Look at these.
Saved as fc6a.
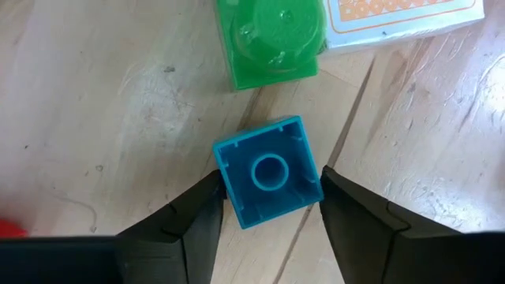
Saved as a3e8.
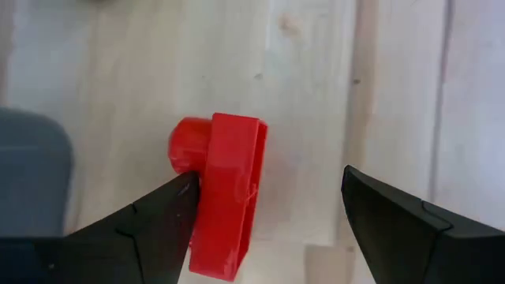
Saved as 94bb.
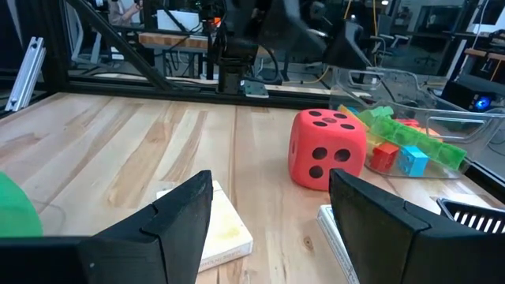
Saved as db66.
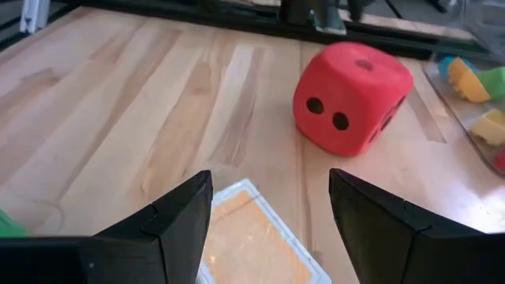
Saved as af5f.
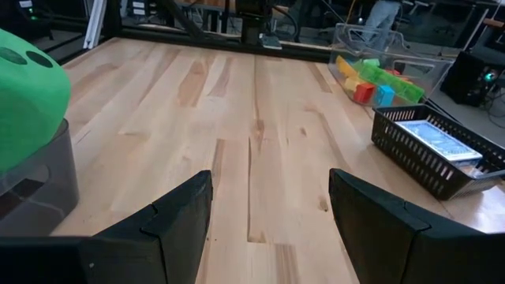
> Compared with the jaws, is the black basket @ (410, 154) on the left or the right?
Right
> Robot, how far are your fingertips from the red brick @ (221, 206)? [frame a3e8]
2.6 cm
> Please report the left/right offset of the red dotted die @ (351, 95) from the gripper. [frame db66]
7.0 cm to the right
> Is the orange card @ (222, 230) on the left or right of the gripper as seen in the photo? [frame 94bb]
Left
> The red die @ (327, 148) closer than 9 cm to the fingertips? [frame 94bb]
No
